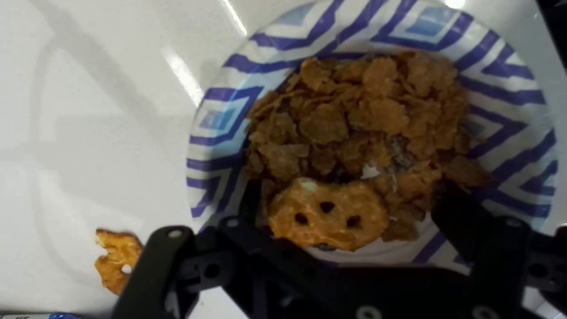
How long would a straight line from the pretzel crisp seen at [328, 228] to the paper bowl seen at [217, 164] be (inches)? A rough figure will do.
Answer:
2 in
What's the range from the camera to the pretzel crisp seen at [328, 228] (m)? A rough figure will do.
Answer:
0.15 m
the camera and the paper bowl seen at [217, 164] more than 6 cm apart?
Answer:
Yes
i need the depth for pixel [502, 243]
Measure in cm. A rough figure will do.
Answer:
10 cm
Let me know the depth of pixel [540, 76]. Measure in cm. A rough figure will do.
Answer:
15 cm
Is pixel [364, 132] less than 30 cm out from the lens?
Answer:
Yes
